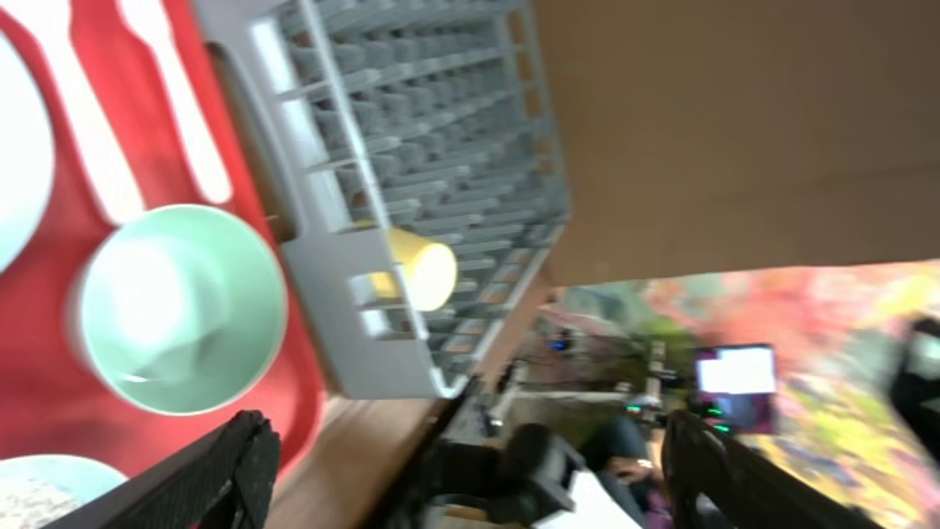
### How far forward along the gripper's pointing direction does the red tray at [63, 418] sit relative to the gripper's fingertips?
around 0.115 m

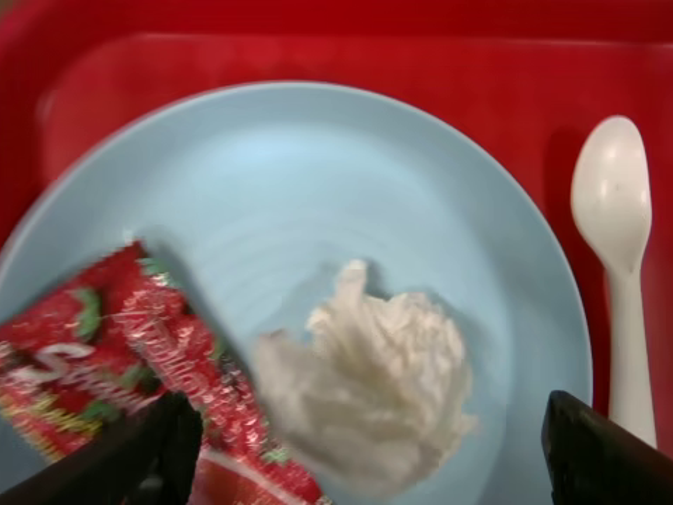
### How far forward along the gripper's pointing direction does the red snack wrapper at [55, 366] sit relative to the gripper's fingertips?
around 0.028 m

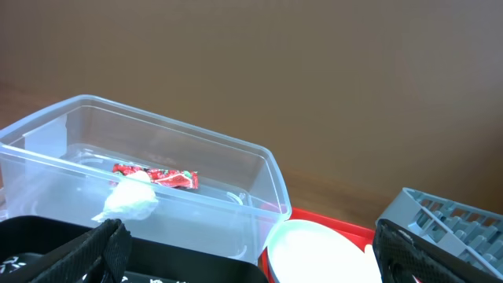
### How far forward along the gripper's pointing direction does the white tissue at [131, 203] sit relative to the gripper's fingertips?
around 0.137 m

